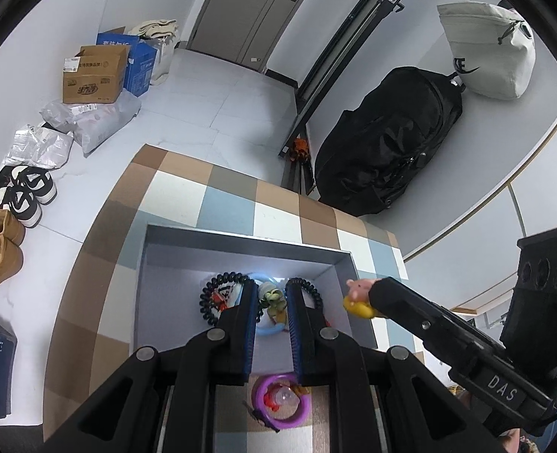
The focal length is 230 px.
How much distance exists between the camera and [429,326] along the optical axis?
91 millimetres

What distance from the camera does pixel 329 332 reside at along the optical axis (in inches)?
2.98

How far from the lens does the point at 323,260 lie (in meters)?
0.22

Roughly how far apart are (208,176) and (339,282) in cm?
19.4

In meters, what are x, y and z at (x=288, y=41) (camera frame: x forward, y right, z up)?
(1.695, 0.118, 1.783)

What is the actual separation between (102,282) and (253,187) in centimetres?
21.4

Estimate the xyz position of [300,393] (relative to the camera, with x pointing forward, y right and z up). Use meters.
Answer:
(0.161, 0.020, -0.143)

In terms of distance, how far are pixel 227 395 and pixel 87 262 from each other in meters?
0.16

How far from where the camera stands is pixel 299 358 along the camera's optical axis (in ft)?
0.22

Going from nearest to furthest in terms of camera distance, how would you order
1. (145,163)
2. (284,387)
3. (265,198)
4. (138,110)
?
(284,387), (145,163), (265,198), (138,110)

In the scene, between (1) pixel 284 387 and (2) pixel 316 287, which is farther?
(2) pixel 316 287

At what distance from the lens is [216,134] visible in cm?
103.0

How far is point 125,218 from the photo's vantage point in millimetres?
186

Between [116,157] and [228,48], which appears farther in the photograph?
[228,48]

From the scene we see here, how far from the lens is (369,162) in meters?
0.47

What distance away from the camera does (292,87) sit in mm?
2077

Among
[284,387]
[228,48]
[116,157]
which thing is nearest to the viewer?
[284,387]

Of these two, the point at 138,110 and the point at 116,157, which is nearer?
the point at 116,157

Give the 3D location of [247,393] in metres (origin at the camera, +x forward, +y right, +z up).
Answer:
(0.151, -0.024, -0.136)

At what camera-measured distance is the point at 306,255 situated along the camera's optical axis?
0.20m

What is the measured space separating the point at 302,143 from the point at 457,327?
1193mm

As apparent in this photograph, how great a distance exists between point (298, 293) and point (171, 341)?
11.7 centimetres

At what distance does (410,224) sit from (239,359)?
53.4cm
